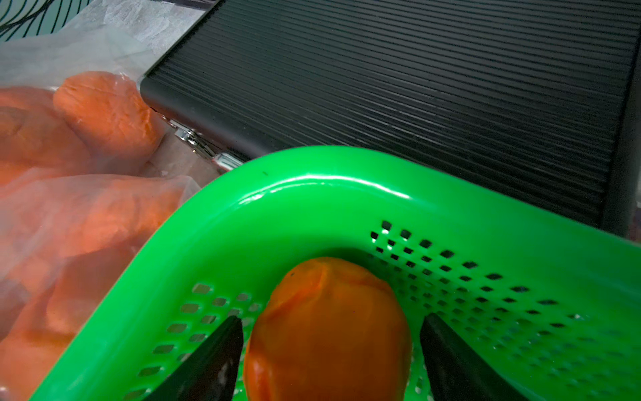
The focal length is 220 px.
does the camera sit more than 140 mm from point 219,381 no
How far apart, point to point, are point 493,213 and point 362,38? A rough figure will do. 140 mm
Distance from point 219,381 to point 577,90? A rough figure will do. 204 mm
